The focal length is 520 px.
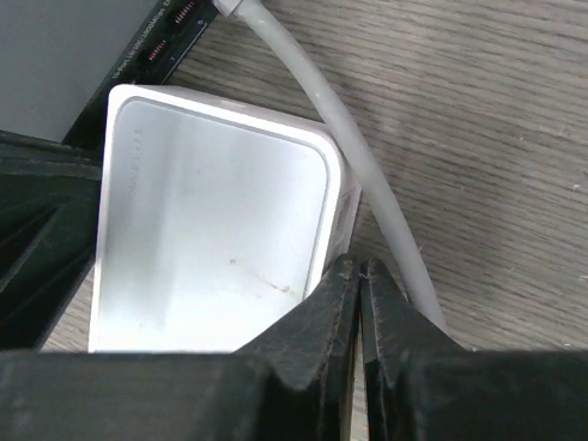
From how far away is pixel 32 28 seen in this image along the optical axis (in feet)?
0.51

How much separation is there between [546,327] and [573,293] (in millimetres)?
12

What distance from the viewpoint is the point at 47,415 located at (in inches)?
1.37

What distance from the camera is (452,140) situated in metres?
0.13

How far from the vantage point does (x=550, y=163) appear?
0.397 ft

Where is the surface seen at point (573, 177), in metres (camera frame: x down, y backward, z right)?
(-0.010, -0.119, 0.069)

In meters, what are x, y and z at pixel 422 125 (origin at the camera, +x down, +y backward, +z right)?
(-0.025, -0.134, 0.034)

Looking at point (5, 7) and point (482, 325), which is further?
point (5, 7)

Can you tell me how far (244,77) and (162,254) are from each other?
56mm

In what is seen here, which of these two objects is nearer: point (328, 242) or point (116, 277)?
point (328, 242)

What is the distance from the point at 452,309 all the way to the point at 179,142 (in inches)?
3.39

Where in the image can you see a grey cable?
(364,164)

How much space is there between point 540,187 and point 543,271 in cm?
2.2

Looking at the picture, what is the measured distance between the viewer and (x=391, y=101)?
0.448 ft

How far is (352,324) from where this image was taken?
0.348ft

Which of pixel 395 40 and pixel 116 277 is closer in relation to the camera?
pixel 395 40

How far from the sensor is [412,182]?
139 mm

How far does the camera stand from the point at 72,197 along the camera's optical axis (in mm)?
145
